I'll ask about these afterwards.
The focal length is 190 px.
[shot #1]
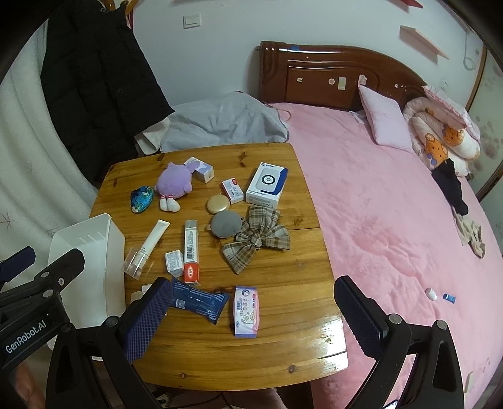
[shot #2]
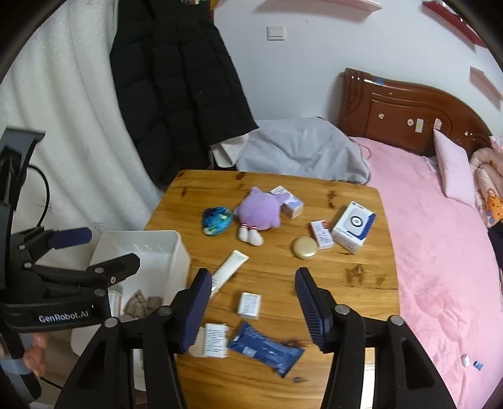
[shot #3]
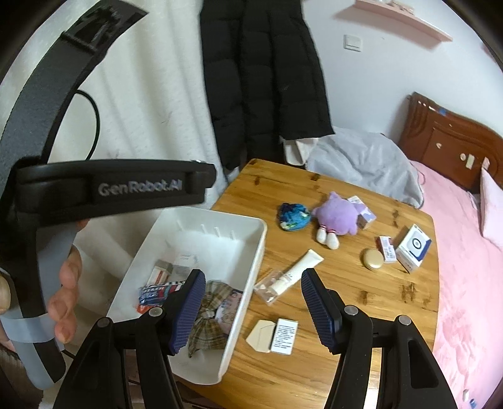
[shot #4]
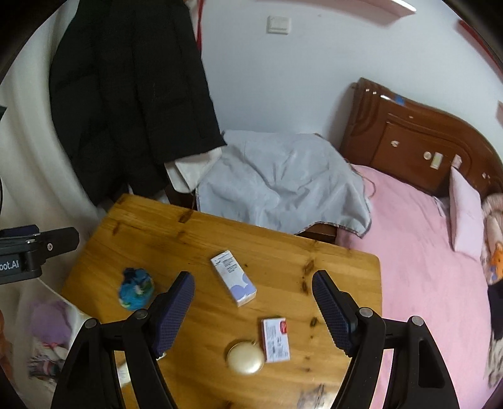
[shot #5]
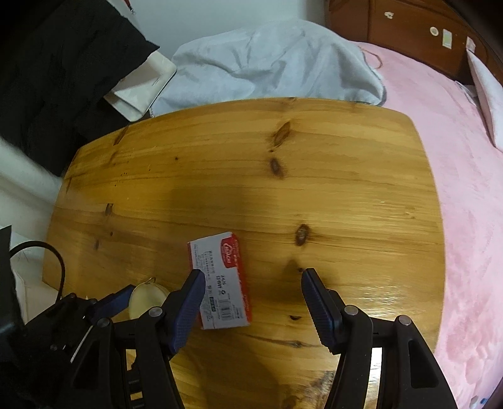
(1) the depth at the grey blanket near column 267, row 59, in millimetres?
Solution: It's 322mm away.
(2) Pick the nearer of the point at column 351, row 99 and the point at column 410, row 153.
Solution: Closer: the point at column 410, row 153
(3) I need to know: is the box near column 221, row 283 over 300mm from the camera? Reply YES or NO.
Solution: NO
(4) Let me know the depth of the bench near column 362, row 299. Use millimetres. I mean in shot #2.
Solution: About 325mm from the camera.
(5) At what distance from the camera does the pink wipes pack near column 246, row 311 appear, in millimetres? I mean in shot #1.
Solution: I'd say 315mm.
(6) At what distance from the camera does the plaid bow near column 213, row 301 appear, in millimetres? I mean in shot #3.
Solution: That's 324mm.
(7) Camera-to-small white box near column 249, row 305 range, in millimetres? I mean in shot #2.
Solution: Its depth is about 307mm.
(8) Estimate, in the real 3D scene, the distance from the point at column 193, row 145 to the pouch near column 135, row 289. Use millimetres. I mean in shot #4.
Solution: ~350mm
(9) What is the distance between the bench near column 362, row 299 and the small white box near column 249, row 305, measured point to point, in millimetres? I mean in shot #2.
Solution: Close to 225mm.
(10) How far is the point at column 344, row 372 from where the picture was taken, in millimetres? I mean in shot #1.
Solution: Depth: 350mm.
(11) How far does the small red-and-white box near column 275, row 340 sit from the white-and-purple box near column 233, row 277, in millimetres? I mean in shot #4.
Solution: Estimated: 116mm.
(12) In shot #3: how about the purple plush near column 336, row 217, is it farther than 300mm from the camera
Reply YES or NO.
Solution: YES
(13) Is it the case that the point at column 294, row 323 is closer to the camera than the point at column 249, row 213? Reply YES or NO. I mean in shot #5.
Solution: YES
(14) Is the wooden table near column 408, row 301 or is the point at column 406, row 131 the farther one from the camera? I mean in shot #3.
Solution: Farther: the point at column 406, row 131
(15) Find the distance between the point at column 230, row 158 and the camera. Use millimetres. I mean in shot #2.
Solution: That's 697mm.
